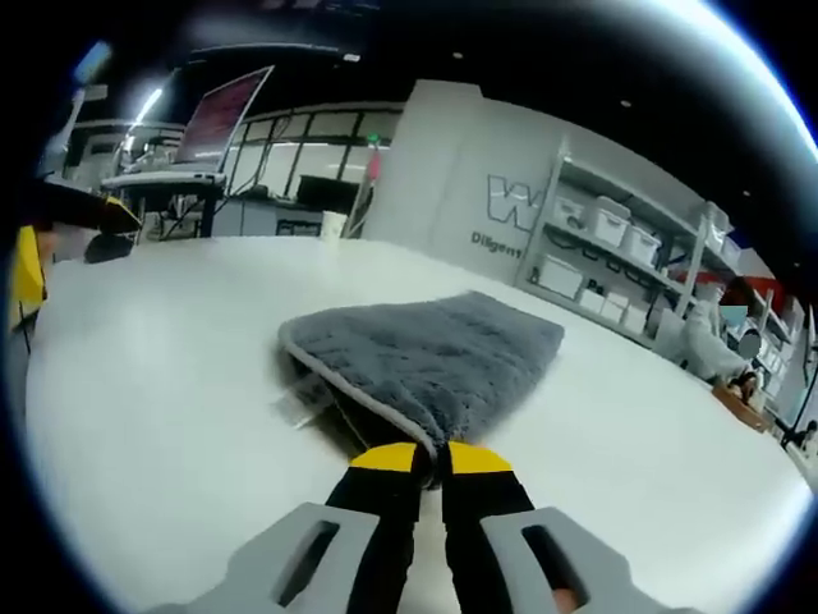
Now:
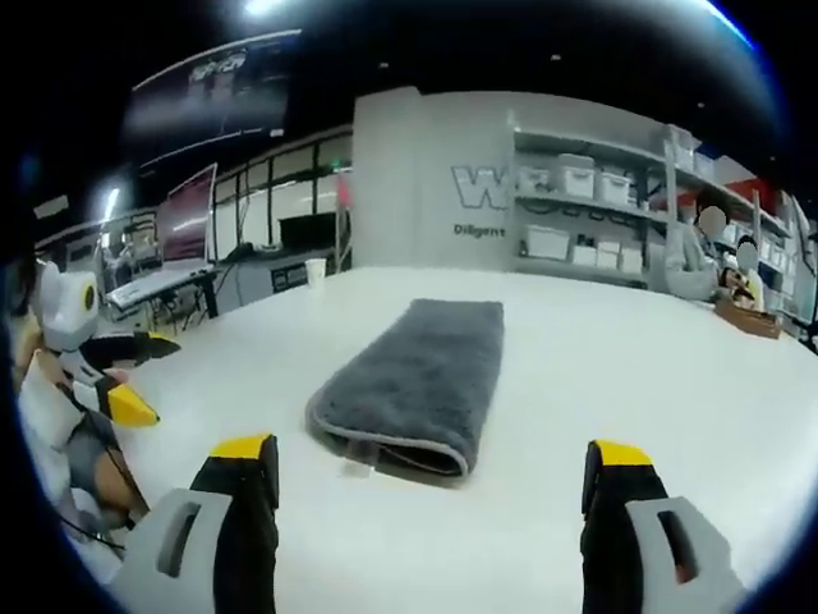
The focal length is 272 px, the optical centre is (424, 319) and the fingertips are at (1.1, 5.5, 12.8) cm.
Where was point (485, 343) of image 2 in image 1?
[526, 352]
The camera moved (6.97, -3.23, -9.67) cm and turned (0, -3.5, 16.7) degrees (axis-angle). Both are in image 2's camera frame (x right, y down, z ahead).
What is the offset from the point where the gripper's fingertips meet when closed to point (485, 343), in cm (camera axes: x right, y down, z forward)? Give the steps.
Match in image 1: (526, 352)
Lens distortion: too large to triangulate
Estimated depth ≈ 35.8 cm
Right of the camera ≈ 8.2 cm
Down from the camera ≈ 3.2 cm
Offset = (right, down, depth) - fingertips = (8.2, 3.2, 35.8) - (1.1, 5.5, 12.8) = (7.1, -2.3, 23.0) cm
Between the fingers? no
